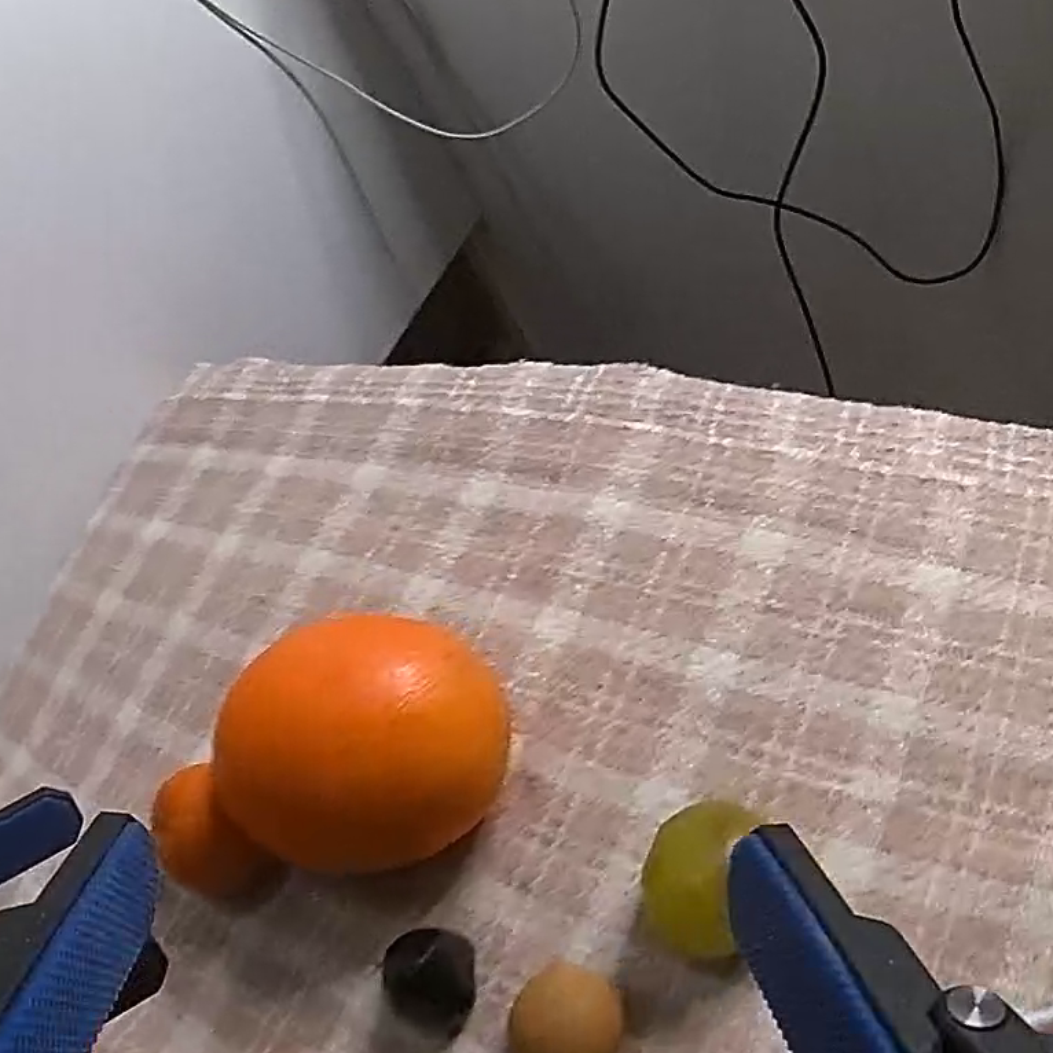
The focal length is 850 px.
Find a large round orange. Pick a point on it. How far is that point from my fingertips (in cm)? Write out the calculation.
Where the fingertips would meet: at (442, 837), depth ≈ 12.9 cm
Large round orange: at (364, 732), depth ≈ 18.6 cm
Ahead = object depth − fingertip depth = 18.6 − 12.9 = 5.7 cm
Right of the fingertips ≈ -1.7 cm
Down from the fingertips ≈ -0.8 cm
Distance = √(ahead² + right² + down²) = √(5.7² + (-1.7)² + (-0.8)²) = 6.0 cm
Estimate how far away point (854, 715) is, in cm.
18.5
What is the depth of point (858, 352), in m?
0.51
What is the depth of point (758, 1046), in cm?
15.7
